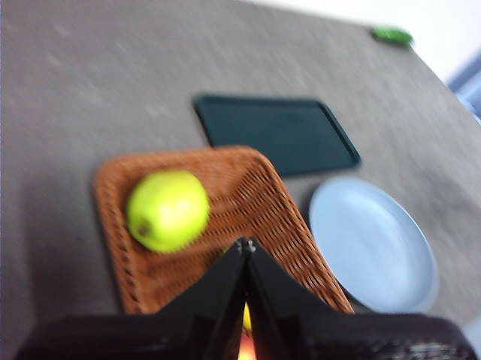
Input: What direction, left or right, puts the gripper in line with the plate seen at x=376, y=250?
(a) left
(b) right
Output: b
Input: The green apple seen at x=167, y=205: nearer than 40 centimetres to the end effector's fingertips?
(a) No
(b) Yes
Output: b
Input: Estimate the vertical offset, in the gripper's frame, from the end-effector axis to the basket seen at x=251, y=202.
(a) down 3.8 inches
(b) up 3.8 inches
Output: a
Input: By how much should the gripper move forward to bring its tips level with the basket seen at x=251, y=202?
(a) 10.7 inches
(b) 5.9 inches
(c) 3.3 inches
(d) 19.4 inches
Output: a
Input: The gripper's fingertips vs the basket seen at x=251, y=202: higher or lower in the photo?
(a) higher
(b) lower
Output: b
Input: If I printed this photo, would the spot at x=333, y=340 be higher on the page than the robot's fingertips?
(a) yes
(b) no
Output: b
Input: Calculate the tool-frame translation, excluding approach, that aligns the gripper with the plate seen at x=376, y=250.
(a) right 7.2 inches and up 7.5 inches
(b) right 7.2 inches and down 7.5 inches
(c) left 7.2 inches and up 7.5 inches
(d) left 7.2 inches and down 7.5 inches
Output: b
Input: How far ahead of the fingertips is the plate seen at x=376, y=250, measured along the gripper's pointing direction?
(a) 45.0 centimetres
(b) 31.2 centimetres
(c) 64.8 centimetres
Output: b
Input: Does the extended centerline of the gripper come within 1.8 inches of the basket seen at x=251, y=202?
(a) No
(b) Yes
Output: a
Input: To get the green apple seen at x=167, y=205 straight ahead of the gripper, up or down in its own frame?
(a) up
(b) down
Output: b
